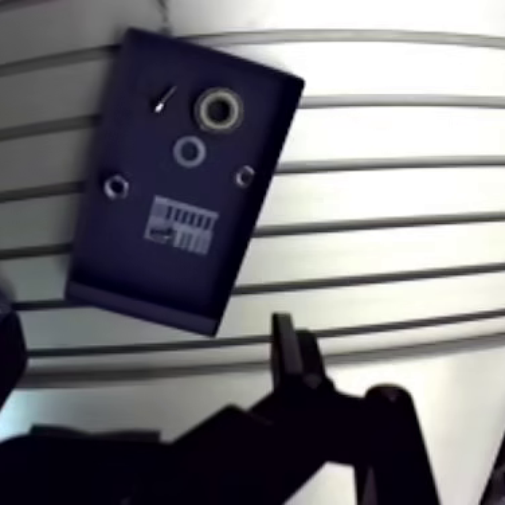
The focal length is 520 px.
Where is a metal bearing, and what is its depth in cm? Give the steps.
Location: (218, 105)
Edges: (195, 110), (243, 110)
Apparent span = 243 - 195 = 48 px
Actual span ≈ 3.4 cm
Depth = focal length · actual span / apparent span = 520 · 3.4 / 48 = 36.8 cm
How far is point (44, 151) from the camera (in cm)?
36.9
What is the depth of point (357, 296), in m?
0.433
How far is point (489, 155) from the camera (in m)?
0.386
